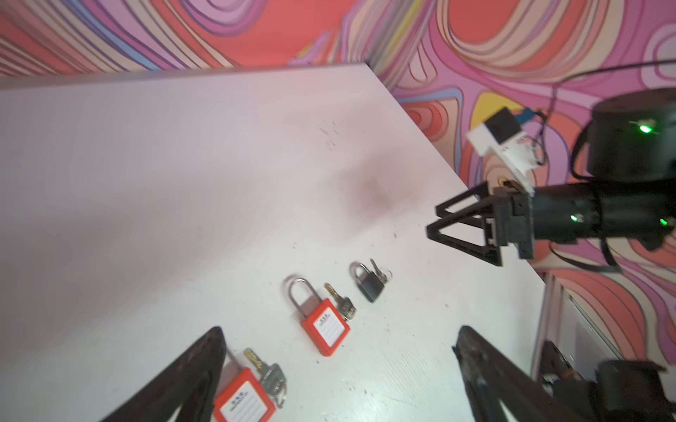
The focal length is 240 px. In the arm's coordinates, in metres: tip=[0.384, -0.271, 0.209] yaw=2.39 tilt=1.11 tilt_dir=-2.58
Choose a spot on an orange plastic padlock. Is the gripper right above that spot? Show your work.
Orange plastic padlock: pixel (325, 326)
Where the gripper would land: (250, 362)
Gap right in the image ≈ 0.074 m
Gap up in the image ≈ 0.034 m
Image right, in the arm's axes = (cos(yaw), sin(yaw)) = (cos(2.39), sin(2.39)) = (-0.731, 0.683)
Image up, in the arm's axes = (-sin(yaw), cos(yaw)) = (-0.683, -0.731)
Move = gap right × image right + gap up × image up = 0.074 × (-0.731, 0.683) + 0.034 × (-0.683, -0.731) = (-0.077, 0.026) m
Target = tip + move = (0.384, -0.271) + (-0.077, 0.026) = (0.307, -0.245) m
Distance to move = √((-0.077)² + 0.026²) = 0.081 m
Lined up (within 0.02 m)? 0.081 ≥ 0.02, so no
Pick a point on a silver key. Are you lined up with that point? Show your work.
Silver key: pixel (273, 380)
Where the gripper would land: (250, 362)
Gap right in the image ≈ 0.026 m
Gap up in the image ≈ -0.014 m
Image right, in the arm's axes = (cos(yaw), sin(yaw)) = (cos(2.39), sin(2.39)) = (-0.731, 0.683)
Image up, in the arm's axes = (-sin(yaw), cos(yaw)) = (-0.683, -0.731)
Move = gap right × image right + gap up × image up = 0.026 × (-0.731, 0.683) + (-0.014) × (-0.683, -0.731) = (-0.009, 0.028) m
Target = tip + move = (0.384, -0.271) + (-0.009, 0.028) = (0.375, -0.243) m
Distance to move = √((-0.009)² + 0.028²) = 0.029 m
Lined up (within 0.02 m)? 0.029 ≥ 0.02, so no
